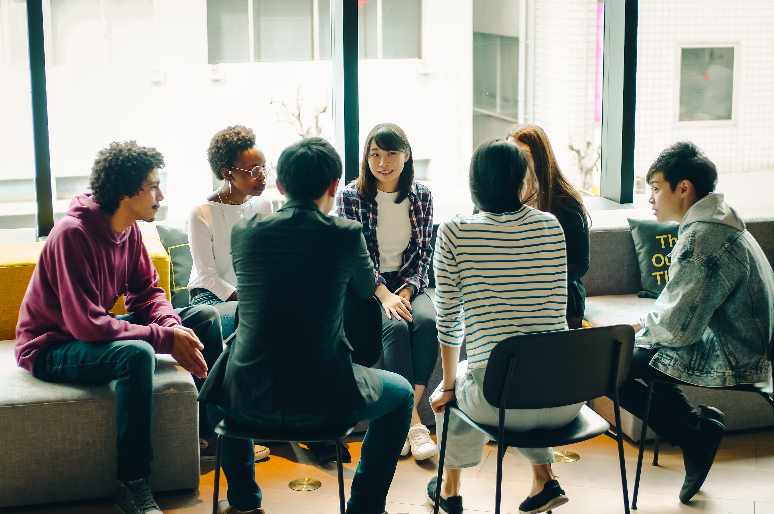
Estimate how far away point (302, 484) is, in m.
2.430
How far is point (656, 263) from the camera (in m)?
3.268
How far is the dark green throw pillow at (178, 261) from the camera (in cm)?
308.6
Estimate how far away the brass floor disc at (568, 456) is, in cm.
261.3
